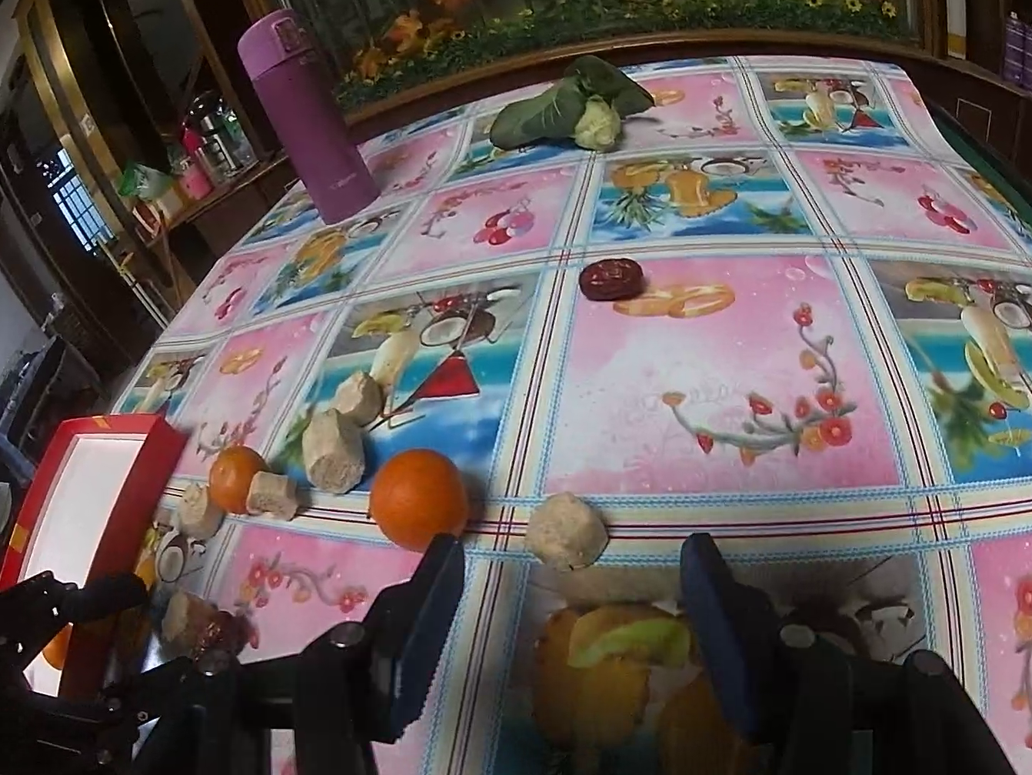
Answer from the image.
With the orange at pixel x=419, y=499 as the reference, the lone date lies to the right in the picture.
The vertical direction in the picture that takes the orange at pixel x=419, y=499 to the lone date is up.
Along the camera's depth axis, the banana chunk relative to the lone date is closer.
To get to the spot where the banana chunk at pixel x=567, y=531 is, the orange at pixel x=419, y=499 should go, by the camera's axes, 4.4 centimetres right, 0.8 centimetres down and 0.1 centimetres back.
